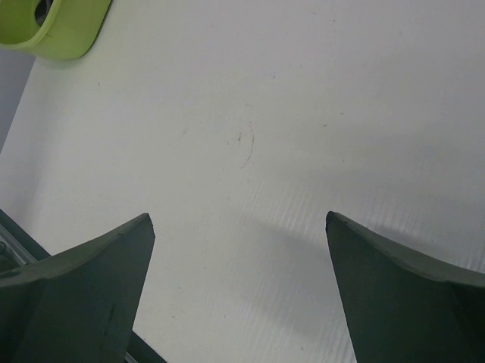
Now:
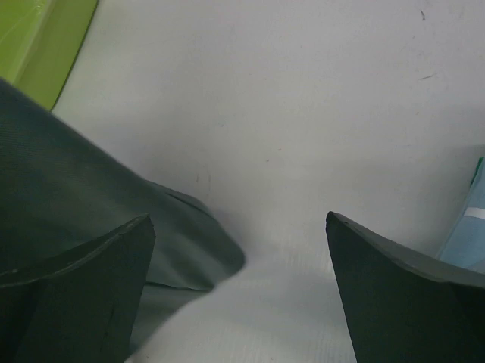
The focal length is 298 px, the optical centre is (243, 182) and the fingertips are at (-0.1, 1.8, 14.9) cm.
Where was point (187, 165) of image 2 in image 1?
[230, 120]
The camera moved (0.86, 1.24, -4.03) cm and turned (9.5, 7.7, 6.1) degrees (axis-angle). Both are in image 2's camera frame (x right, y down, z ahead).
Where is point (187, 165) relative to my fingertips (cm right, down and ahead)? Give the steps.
Same point in image 1: (230, 120)
Lens distortion: small
Without the rotation = (230, 120) rotated by (-9.5, -7.7, -6.1) degrees = (186, 174)
Parallax in y = 174 - 165 = 9 px, too small to triangulate
Estimated depth: about 35.3 cm
Right of the camera = (x - centre x) * depth / focal length = (187 - 243) * 35.3 / 298 = -6.6 cm
Down from the camera = (y - centre y) * depth / focal length = (165 - 182) * 35.3 / 298 = -2.0 cm
From the fingertips = (right, down, depth) - fingertips = (-6.6, -2.0, 35.3) - (-0.1, 1.8, 14.9) = (-6.5, -3.8, 20.4) cm
Between the fingers? no
